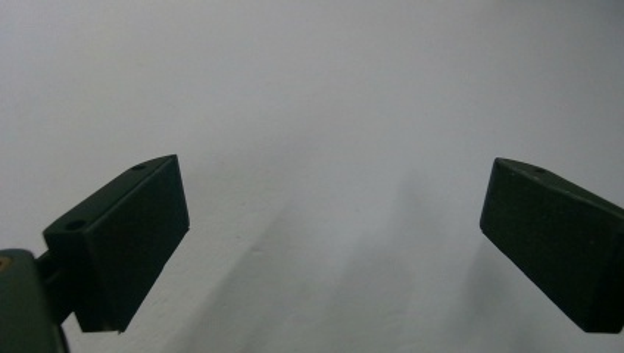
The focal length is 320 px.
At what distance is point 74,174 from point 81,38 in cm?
12.0

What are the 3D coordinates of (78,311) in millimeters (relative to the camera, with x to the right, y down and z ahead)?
(-48, 28, 66)

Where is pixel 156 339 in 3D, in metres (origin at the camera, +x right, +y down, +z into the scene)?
(-0.056, 0.059, 0.114)

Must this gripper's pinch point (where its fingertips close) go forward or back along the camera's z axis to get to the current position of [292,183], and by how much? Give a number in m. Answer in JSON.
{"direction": "forward", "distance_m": 0.034}

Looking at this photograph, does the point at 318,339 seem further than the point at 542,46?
No

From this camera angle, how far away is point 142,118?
17.3 centimetres

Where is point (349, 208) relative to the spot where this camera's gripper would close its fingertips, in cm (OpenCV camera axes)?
(0.6, 1.2, 2.6)

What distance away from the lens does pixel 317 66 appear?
0.615ft

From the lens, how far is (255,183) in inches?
5.79

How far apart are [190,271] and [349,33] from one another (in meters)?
0.167

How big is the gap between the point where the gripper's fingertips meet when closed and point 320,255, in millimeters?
34

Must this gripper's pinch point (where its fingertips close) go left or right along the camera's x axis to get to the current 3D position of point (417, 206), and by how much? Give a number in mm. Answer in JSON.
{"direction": "right", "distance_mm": 35}

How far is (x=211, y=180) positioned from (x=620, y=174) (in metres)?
0.183

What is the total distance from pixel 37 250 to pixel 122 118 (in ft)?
0.249

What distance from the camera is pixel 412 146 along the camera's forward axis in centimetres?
15.3

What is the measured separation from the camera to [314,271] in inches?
4.89

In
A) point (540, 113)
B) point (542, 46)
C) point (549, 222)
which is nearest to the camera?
point (549, 222)

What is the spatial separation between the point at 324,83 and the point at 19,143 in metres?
0.166

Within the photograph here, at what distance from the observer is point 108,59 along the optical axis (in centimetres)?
20.3

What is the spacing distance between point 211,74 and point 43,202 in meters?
0.106

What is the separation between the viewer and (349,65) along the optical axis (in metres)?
0.186

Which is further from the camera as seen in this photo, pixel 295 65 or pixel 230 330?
pixel 295 65

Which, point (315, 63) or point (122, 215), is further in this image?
point (315, 63)

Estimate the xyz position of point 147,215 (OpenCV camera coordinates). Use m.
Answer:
(-0.040, 0.009, 0.077)

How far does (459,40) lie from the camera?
0.194 metres

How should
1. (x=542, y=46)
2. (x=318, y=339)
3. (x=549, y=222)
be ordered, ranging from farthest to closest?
(x=542, y=46) → (x=318, y=339) → (x=549, y=222)

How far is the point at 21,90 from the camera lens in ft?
0.627
